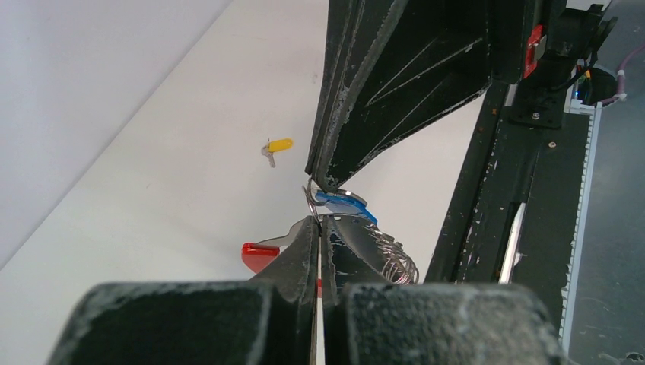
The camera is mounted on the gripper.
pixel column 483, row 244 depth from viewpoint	431 millimetres.
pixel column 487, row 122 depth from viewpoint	533 millimetres.
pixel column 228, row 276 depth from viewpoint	507 millimetres.
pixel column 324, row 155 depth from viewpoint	126 millimetres.
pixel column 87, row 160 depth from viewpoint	690 millimetres.
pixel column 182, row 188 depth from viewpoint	605 millimetres.
